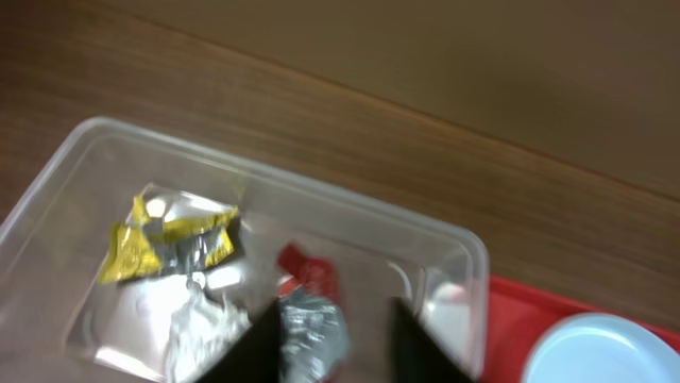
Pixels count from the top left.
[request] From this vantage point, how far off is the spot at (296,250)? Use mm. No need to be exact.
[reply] About 325 millimetres.
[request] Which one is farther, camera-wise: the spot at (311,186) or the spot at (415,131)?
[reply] The spot at (415,131).
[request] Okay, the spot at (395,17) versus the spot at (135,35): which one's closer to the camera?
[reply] The spot at (395,17).
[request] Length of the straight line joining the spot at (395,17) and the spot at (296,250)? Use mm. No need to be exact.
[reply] About 229 millimetres.
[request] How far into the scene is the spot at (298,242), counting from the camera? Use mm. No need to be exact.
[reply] About 335 millimetres.
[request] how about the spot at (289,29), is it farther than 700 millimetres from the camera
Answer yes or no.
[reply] No.
